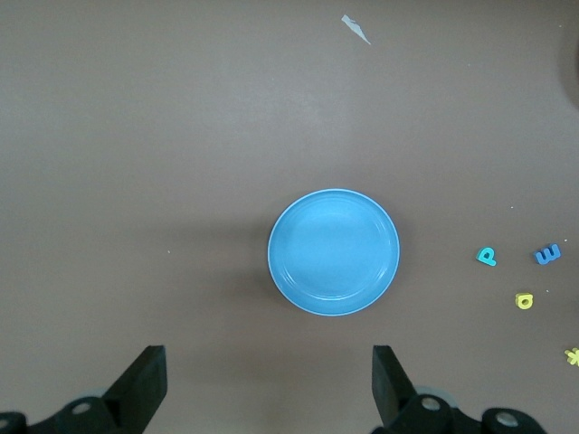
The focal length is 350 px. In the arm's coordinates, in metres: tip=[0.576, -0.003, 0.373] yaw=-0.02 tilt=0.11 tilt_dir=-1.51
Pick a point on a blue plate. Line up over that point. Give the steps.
Blue plate: pixel (335, 246)
Going straight down, the gripper lands at: (282, 215)
Offset right in the image ≈ 0.079 m
Offset up in the image ≈ -0.053 m
Image right, in the arm's axes = (cos(yaw), sin(yaw)) = (cos(-0.02), sin(-0.02)) = (1.000, -0.020)
Image up, in the arm's axes = (-sin(yaw), cos(yaw)) = (0.020, 1.000)
Move = offset right × image right + offset up × image up = 0.079 × (1.000, -0.020) + (-0.053) × (0.020, 1.000) = (0.078, -0.055) m
New position = tip + move = (0.576, -0.003) + (0.078, -0.055) = (0.654, -0.058) m
Length of the move = √(0.078² + (-0.055)²) = 0.095 m
Lined up before moving (within 0.02 m)? 0.095 ≥ 0.02, so no
